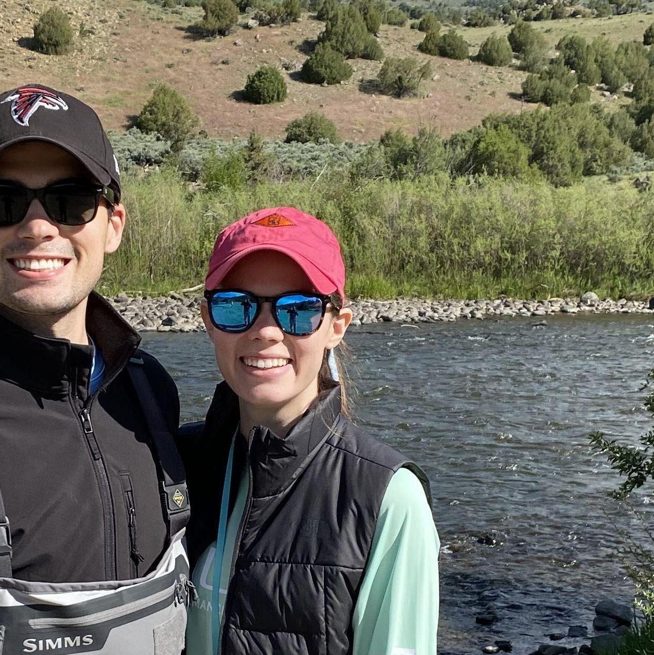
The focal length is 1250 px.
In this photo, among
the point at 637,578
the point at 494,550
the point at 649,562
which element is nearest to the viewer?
the point at 637,578

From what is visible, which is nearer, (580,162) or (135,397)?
(135,397)

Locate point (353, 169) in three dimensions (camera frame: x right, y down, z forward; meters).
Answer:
(0.59, -3.56, 28.12)

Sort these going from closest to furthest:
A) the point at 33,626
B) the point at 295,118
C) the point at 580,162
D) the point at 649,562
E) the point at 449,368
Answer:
1. the point at 33,626
2. the point at 649,562
3. the point at 449,368
4. the point at 580,162
5. the point at 295,118

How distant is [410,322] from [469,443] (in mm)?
8220

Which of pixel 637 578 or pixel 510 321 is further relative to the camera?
pixel 510 321

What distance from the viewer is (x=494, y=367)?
1672 centimetres

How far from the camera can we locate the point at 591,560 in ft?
30.9

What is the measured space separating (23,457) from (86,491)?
118mm

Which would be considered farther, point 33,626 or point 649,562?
point 649,562

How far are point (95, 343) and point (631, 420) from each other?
12239 mm

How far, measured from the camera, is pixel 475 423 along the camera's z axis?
1356cm

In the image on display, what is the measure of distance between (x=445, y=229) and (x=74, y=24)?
27.8 m

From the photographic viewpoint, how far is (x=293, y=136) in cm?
3800

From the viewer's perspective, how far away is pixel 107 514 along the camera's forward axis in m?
1.93

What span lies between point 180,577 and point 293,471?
9.6 inches

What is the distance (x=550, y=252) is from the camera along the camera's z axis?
2411 centimetres

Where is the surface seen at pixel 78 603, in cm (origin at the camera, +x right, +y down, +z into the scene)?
(-35, 39, 180)

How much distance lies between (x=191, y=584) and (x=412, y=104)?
41336mm

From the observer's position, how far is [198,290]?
76.5 feet

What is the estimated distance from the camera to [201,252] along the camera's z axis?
23.2 metres

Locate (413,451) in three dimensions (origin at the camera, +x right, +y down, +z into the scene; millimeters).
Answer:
(806, 1156, 11948)

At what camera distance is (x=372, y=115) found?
1620 inches
